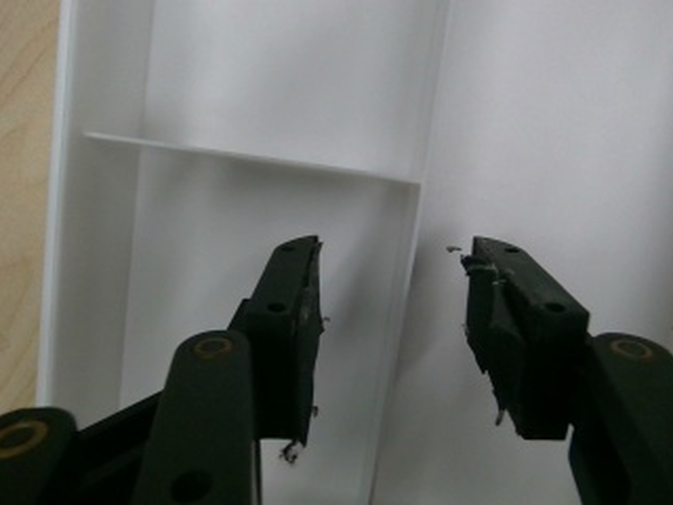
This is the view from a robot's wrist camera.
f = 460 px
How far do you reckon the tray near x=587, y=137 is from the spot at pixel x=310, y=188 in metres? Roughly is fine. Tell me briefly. 0.08 m
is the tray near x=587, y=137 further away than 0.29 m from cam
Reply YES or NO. NO
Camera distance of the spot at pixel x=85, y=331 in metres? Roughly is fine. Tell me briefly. About 0.10 m.
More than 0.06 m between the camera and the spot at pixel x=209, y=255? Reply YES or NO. YES
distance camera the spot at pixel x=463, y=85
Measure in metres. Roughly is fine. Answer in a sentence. The depth is 0.12 m.
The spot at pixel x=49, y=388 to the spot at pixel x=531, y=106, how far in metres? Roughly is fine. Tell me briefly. roughly 0.14 m
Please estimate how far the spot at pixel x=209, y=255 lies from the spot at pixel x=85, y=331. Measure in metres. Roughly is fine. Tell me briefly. About 0.04 m.
